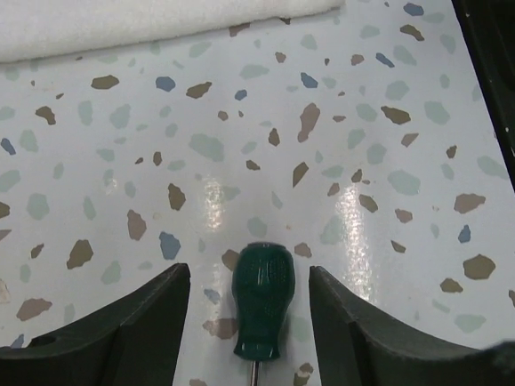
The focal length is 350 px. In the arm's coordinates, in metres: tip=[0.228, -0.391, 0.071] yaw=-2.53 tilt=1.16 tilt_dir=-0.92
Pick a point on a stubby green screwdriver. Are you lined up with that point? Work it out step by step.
Stubby green screwdriver: pixel (262, 292)
Spot straight below the gripper: (256, 282)
Gap right in the picture ≈ 0.003 m
Gap up in the picture ≈ -0.005 m
Picture right, in the arm's axes = (cos(yaw), sin(yaw)) = (cos(-2.53), sin(-2.53)) = (-0.819, -0.574)
Picture up, in the arm's axes = (-sin(yaw), cos(yaw)) = (0.574, -0.819)
Move = gap right × picture right + gap up × picture up = 0.003 × (-0.819, -0.574) + (-0.005) × (0.574, -0.819) = (-0.005, 0.002) m
Goal = tip + move = (0.228, -0.391) + (-0.005, 0.002) = (0.223, -0.389) m
Distance to move = √((-0.005)² + 0.002²) = 0.005 m
Lined up (within 0.02 m)? 0.005 < 0.02, so yes
